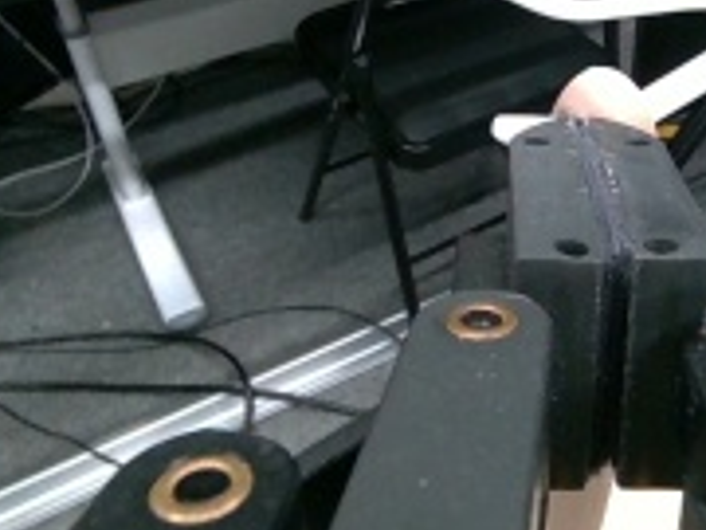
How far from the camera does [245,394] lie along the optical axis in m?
1.410

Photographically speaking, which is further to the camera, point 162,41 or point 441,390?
point 162,41

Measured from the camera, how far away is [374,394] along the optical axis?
1383 millimetres

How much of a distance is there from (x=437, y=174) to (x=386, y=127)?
58.5cm

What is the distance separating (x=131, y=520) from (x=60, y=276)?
1.680m

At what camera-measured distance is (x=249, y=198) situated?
1.770 meters

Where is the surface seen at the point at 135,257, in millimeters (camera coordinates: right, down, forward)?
(-390, -19, 1677)

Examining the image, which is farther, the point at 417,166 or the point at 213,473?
the point at 417,166

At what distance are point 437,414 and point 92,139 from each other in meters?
1.985

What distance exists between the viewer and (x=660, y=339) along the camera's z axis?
8.2 centimetres

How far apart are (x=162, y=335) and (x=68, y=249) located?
32.0 centimetres

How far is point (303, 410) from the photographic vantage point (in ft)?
4.515

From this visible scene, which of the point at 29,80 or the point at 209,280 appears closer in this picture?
the point at 209,280

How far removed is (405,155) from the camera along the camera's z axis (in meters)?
1.177

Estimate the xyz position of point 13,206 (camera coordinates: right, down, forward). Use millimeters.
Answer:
(-655, -122, 1827)

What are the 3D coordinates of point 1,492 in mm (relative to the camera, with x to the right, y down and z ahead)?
(-481, 316, 1339)

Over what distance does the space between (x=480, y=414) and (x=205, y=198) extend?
175.2cm

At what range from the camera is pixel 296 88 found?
6.756 feet

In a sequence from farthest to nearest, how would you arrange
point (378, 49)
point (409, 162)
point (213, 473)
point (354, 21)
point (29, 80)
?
point (29, 80), point (378, 49), point (409, 162), point (354, 21), point (213, 473)

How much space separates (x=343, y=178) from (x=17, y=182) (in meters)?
0.663

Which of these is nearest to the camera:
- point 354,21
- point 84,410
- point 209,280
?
point 354,21

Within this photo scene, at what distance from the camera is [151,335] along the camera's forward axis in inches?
60.21

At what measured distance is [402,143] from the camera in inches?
46.16
